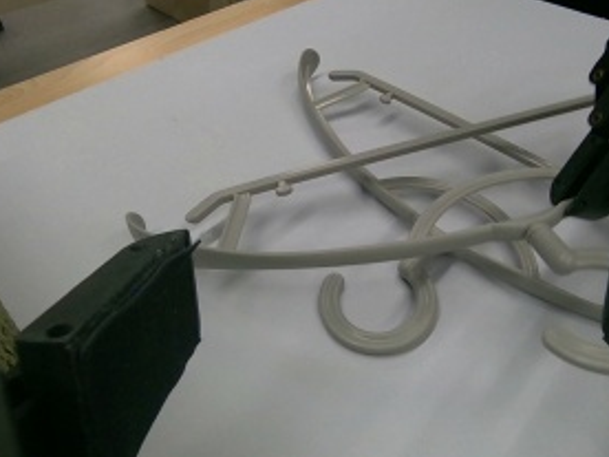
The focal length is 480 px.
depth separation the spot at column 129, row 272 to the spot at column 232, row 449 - 13.5 centimetres
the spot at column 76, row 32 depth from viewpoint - 186.0 centimetres
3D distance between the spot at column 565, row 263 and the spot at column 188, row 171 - 25.2 centimetres
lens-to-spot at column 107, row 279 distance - 7.9 centimetres
